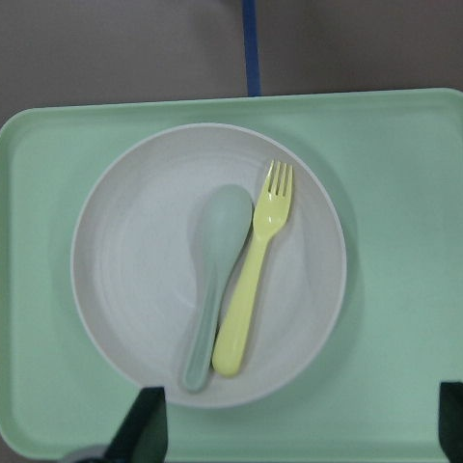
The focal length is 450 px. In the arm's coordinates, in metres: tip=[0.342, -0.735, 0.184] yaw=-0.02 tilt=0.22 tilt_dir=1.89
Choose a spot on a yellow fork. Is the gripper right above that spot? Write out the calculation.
Yellow fork: pixel (271, 209)
Where the gripper would land: (302, 335)
Error right in the picture: about -0.021 m
Error up in the picture: about 0.093 m
Picture right, in the arm's axes = (cos(yaw), sin(yaw)) = (cos(-0.02), sin(-0.02)) = (1.000, -0.020)
Picture up, in the arm's axes = (-sin(yaw), cos(yaw)) = (0.020, 1.000)
Move = error right * picture right + error up * picture up = -0.021 * (1.000, -0.020) + 0.093 * (0.020, 1.000) = (-0.019, 0.093) m
New position = tip + move = (0.342, -0.735) + (-0.019, 0.093) = (0.323, -0.642) m
Length of the move = sqrt((-0.019)^2 + 0.093^2) = 0.095 m
Lined up (within 0.02 m)? 0.095 >= 0.02, so no
